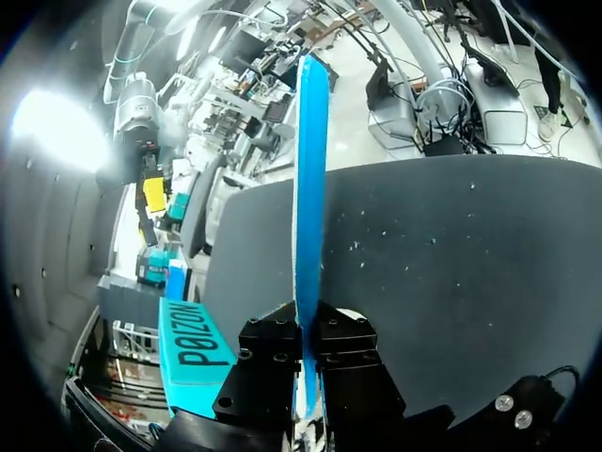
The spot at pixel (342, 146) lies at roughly 1.4 metres from the camera.
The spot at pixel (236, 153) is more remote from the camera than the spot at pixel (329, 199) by 2.5 metres.
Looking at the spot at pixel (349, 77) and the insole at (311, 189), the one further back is the spot at pixel (349, 77).
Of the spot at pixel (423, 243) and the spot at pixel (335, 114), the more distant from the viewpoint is the spot at pixel (335, 114).
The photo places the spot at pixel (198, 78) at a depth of 1.2 metres.
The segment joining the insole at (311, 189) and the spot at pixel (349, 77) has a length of 2.2 metres.
